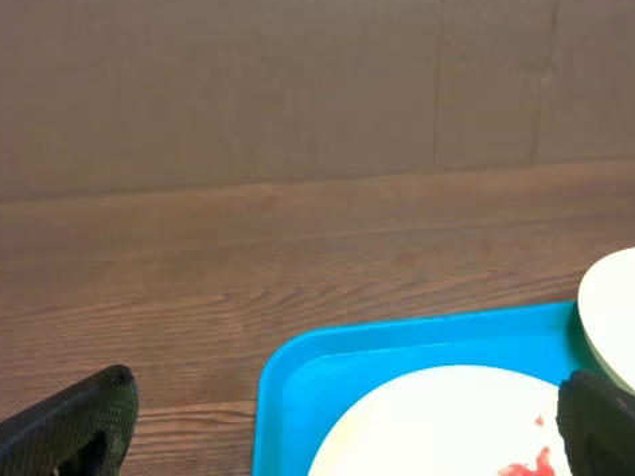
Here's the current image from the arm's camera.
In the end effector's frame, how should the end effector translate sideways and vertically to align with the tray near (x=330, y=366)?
Left 1.4 cm, down 15.4 cm.
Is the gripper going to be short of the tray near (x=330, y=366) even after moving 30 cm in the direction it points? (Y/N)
N.
